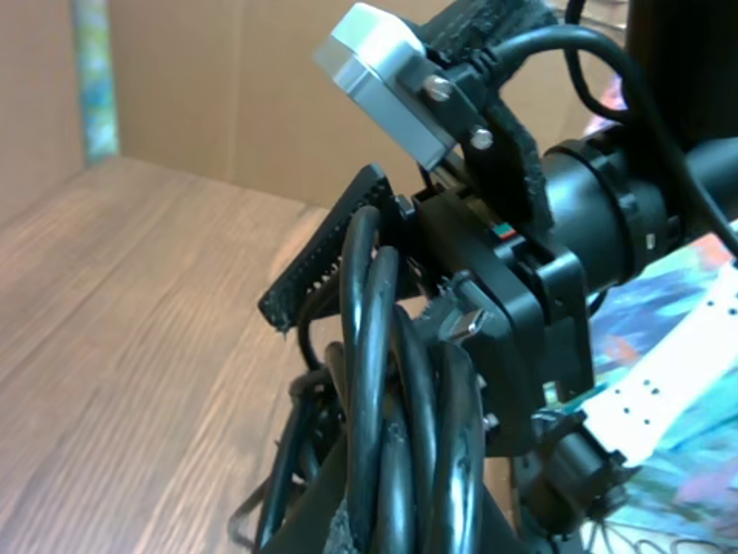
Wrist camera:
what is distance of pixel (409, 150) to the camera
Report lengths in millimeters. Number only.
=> 140
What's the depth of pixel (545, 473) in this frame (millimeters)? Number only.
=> 451
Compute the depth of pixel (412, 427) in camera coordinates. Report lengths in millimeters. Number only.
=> 73
